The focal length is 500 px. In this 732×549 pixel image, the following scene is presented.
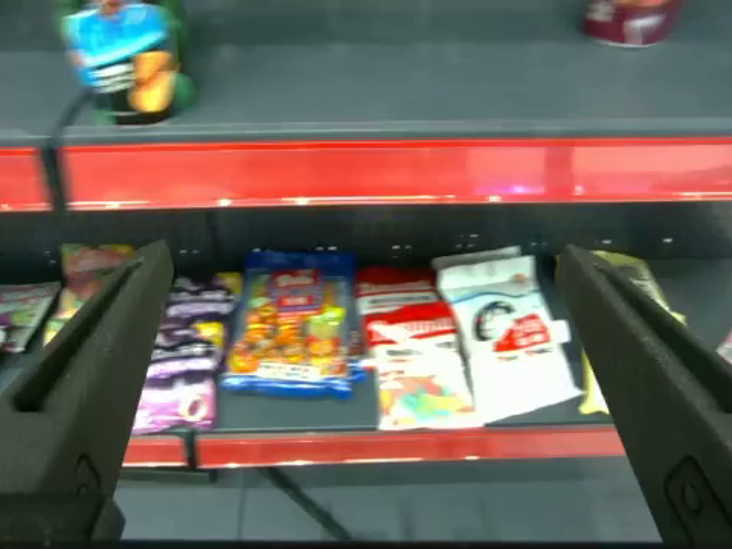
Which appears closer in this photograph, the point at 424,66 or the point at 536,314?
the point at 424,66

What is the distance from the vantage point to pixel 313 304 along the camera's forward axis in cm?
69.7

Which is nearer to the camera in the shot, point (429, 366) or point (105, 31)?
point (105, 31)

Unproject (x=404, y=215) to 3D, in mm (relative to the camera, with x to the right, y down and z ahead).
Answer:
(56, -86, 751)

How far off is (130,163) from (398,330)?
434 mm

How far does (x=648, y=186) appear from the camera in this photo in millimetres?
336

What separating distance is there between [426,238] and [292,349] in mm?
279

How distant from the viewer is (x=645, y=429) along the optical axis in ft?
0.32

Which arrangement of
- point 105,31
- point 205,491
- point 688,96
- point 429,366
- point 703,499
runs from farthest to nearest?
point 205,491 → point 429,366 → point 688,96 → point 105,31 → point 703,499

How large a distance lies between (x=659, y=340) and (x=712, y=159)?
299 millimetres

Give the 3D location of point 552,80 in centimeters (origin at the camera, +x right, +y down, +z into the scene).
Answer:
(13.4, -14.0, 37.3)

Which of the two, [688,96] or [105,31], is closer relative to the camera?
[105,31]

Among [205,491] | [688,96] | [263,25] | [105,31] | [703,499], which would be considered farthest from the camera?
[205,491]

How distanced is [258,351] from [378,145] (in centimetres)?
40.3

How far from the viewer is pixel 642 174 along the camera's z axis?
33.4 cm

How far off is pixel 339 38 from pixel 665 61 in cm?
25.3

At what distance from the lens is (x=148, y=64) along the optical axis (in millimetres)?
289

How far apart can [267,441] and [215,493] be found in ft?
1.33

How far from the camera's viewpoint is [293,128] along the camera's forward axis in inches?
12.28

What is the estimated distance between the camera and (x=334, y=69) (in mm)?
378

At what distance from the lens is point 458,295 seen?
705 millimetres

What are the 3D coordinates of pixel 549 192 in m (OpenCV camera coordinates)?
(0.117, -0.052, 0.332)

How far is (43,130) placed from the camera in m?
0.31
